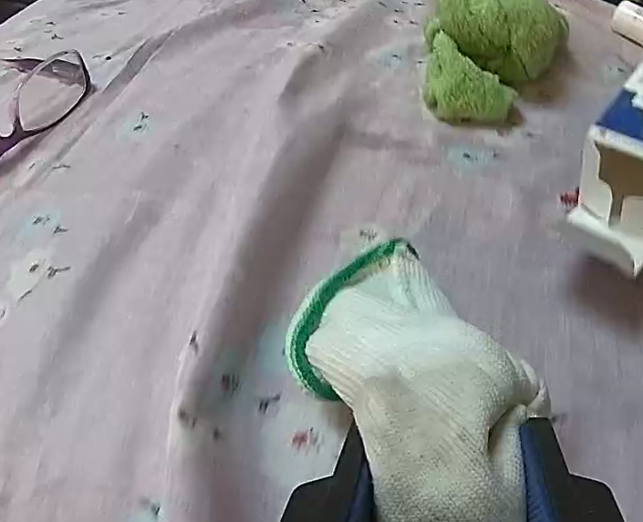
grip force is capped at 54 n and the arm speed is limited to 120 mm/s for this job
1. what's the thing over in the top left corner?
a pair of glasses
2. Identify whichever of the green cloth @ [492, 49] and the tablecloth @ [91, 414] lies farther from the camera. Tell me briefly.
Looks like the green cloth.
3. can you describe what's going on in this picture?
a gripper is at the bottom of the view with a white knitted glove with a green cuff between its jaws. around it on a pinkish patterned cloth are a pair of glasses, a fuzzy green item and an open white and blue box.
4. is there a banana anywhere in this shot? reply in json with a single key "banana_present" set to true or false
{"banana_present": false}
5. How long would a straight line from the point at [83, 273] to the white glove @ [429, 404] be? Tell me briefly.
About 5.7 inches, straight-line.
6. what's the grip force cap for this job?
the grip force is capped at 54 n.
